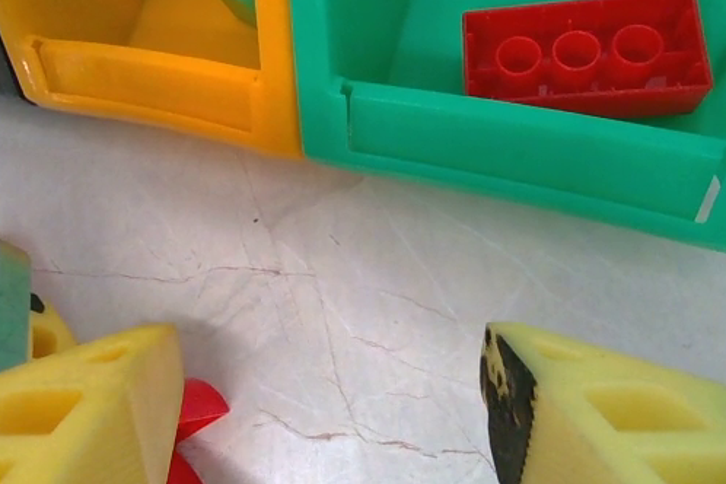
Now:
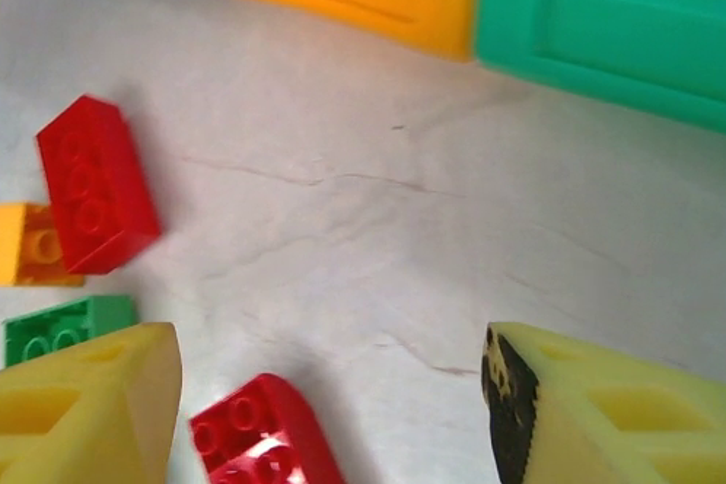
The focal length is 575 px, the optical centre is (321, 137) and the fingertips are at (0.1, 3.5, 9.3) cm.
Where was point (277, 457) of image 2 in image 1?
out of view
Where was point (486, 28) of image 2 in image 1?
[308, 132]
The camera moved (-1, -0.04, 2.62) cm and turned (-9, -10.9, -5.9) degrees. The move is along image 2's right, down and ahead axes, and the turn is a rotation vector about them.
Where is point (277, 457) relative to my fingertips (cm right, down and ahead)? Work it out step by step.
Match in image 1: out of view, so can't triangulate
Depth: about 15.8 cm
Right of the camera = (x - centre x) * depth / focal length = (277 - 321) * 15.8 / 575 = -1.2 cm
Down from the camera = (y - centre y) * depth / focal length = (457 - 137) * 15.8 / 575 = 8.8 cm
From the fingertips = (right, down, depth) - fingertips = (-1.2, 8.8, 15.8) - (0.1, 3.5, 9.3) = (-1.3, 5.3, 6.5) cm
Would closing now pinch that exact spot? no
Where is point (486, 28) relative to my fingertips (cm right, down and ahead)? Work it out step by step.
Match in image 1: (308, 132)
Lens distortion: small
Corrected for the turn = (308, 132) rotated by (9, 10.9, 5.9) degrees = (424, 44)
Parallax in x = 424 - 486 = -62 px
Pixels from centre = 424 - 321 = 103 px
Depth = (focal length * move right - pixels from centre * move ahead) / parallax = (575 * (-1) - 103 * 2.62) / (-62) = (-575 - 269.86) / (-62) = -844.86 / (-62) = 13.6 cm
Right of the camera = (x - centre x) * depth / focal length = (486 - 321) * 13.6 / 575 = 3.9 cm
Down from the camera = (y - centre y) * depth / focal length = (28 - 137) * 13.6 / 575 = -2.6 cm
From the fingertips = (right, down, depth) - fingertips = (3.9, -2.6, 13.6) - (0.1, 3.5, 9.3) = (3.8, -6.1, 4.3) cm
Would closing now pinch that exact spot? no
